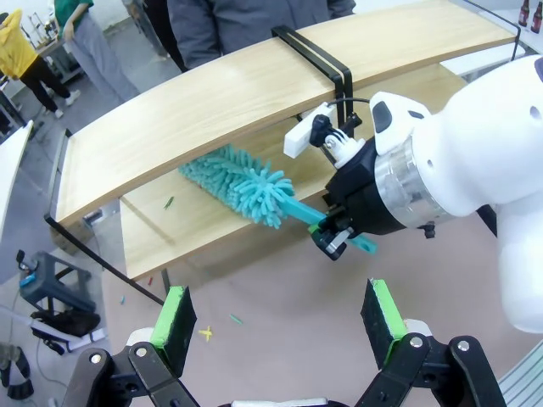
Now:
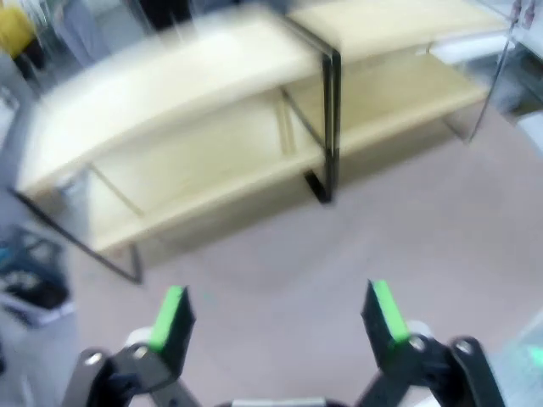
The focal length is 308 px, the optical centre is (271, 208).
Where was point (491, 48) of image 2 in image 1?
[501, 55]
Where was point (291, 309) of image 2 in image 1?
[318, 329]
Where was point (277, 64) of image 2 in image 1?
[293, 98]
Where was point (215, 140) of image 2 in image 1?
hidden
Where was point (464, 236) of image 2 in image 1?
[484, 248]
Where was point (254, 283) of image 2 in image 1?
[281, 305]
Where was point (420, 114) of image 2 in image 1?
hidden
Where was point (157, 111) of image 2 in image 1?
[184, 146]
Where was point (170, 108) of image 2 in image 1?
[197, 143]
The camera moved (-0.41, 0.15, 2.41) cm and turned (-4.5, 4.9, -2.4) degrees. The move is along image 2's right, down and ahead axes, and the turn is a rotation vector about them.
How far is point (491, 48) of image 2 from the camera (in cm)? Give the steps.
In image 1: (501, 55)
Lens distortion: too large to triangulate
Estimated depth ≈ 81.4 cm
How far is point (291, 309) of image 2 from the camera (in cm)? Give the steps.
In image 1: (318, 329)
Lens distortion: too large to triangulate
Estimated depth ≈ 51.7 cm
